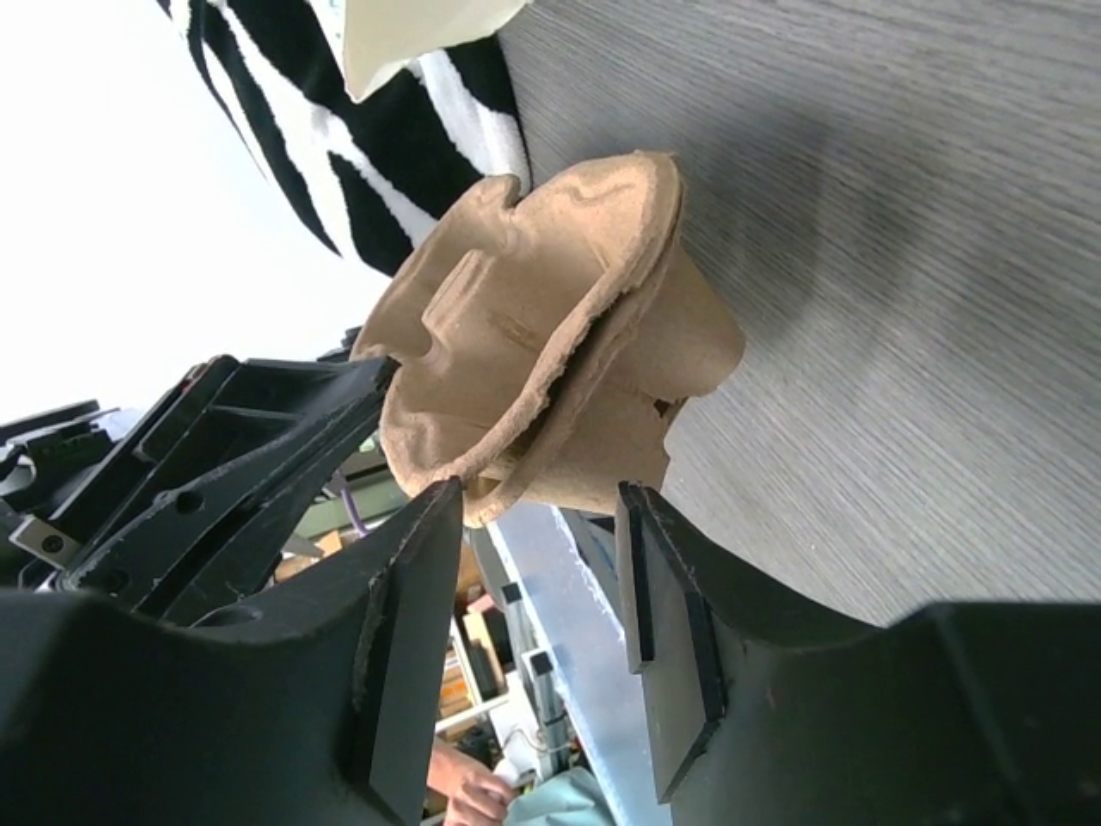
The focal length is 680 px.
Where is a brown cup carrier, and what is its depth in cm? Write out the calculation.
Pixel: (556, 288)
Edges: (384, 405), (708, 287)
Size in the image = √((708 - 384)² + (405 - 287)²) = 345 px
True size ≈ 9.8 cm
Distance = focal length × true size / size in the image = 680 × 9.8 / 345 = 19.3 cm
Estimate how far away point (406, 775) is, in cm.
9.8
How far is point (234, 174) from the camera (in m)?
0.731
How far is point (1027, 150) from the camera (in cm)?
12.2
